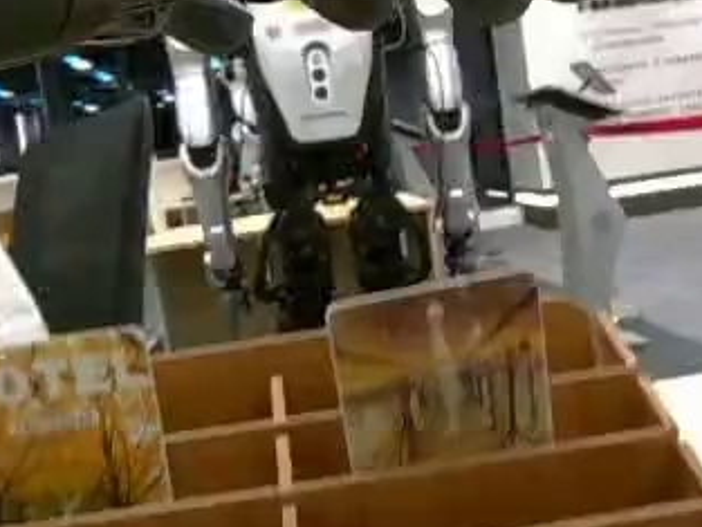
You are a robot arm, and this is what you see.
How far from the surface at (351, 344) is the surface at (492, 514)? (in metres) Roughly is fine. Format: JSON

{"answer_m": 0.05}

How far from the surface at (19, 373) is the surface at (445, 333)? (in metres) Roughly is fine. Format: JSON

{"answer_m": 0.10}

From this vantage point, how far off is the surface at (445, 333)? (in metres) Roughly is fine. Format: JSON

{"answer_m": 0.22}

